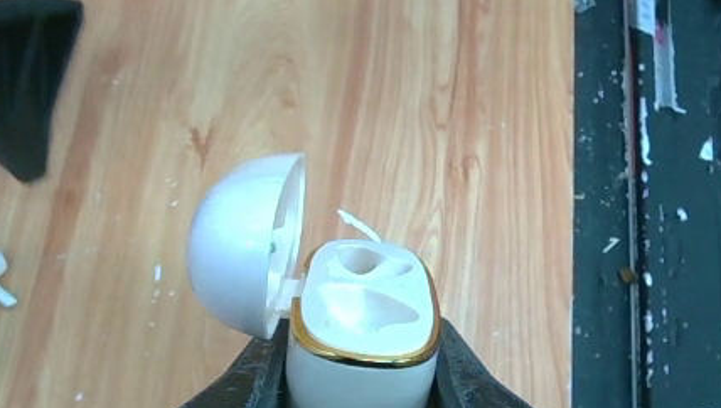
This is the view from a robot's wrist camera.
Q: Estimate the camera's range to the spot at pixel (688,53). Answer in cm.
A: 43.2 centimeters
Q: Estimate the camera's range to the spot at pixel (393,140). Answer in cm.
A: 40.3 centimeters
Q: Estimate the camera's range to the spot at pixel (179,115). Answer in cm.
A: 40.5 centimeters
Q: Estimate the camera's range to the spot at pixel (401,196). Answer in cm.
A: 39.0 centimeters
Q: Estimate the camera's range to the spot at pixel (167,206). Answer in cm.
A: 38.4 centimeters
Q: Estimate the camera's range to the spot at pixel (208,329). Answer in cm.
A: 35.9 centimeters
